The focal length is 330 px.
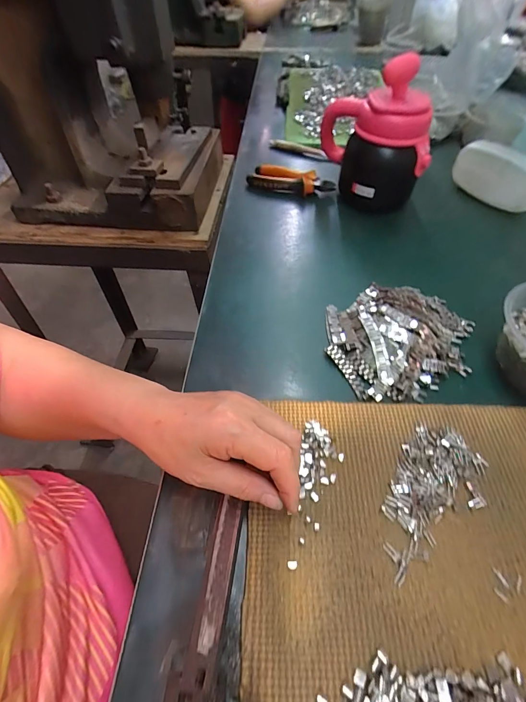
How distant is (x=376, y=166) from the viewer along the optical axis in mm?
483

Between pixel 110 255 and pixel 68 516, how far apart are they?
37.8 cm

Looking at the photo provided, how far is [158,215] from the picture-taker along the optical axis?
497 mm

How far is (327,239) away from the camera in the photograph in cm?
49.9

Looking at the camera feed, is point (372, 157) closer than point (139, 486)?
No

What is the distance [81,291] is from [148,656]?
4.528ft

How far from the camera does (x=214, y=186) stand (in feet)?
1.874

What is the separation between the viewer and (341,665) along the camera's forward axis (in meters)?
0.206

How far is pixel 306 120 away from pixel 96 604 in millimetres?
870

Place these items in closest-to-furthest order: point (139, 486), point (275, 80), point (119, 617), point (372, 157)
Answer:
point (119, 617) < point (139, 486) < point (372, 157) < point (275, 80)

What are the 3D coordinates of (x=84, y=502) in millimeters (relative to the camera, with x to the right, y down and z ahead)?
(-187, 158, 349)

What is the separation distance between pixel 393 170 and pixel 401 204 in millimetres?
53

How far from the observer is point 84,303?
1373 millimetres

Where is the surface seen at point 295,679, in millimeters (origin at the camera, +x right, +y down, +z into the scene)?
(20, 199, 203)

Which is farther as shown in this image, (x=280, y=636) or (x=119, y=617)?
(x=119, y=617)

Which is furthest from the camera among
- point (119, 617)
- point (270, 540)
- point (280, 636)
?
point (119, 617)

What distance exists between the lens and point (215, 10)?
3.384 ft

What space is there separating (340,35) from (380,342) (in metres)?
1.418

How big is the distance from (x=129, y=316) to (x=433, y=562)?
3.485ft

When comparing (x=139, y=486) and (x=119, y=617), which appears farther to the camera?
(x=139, y=486)

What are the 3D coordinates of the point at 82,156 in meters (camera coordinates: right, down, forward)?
(-0.268, -0.288, 0.496)

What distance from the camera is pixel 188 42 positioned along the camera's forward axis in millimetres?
1269

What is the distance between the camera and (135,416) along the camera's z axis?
24.5cm
